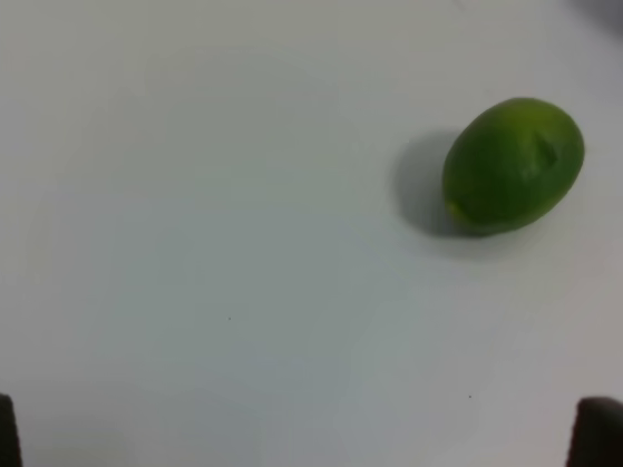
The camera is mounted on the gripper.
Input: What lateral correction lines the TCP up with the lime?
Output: The off-center distance of the lime from the gripper centerline is 125 millimeters right.
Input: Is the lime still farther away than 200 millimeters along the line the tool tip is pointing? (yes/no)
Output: yes
